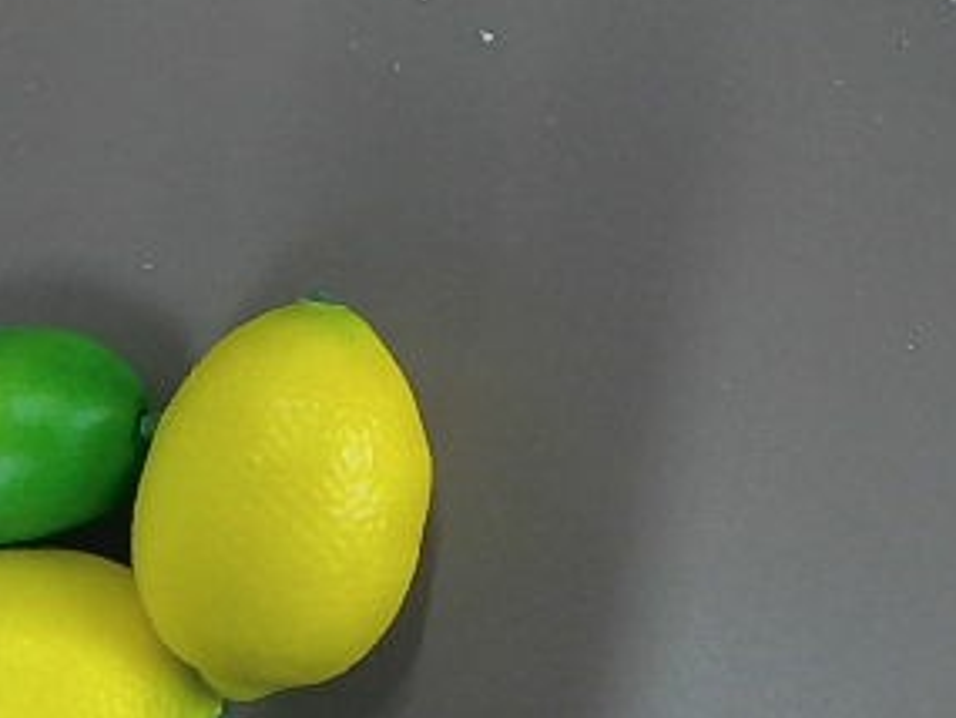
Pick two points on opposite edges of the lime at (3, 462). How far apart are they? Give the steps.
True span: about 5.0 cm
Opposite edges: (3, 330), (3, 541)
Span in the image = 541 - 330 = 211 px
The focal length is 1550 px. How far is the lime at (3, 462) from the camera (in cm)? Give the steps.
Depth = focal length * true span / span in the image = 1550 * 5.0 / 211 = 36.7 cm
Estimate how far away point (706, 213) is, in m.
0.39
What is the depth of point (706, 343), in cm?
38.9
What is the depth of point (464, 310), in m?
0.40
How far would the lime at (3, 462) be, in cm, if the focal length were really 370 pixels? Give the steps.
Depth = focal length * true span / span in the image = 370 * 5.0 / 211 = 8.8 cm
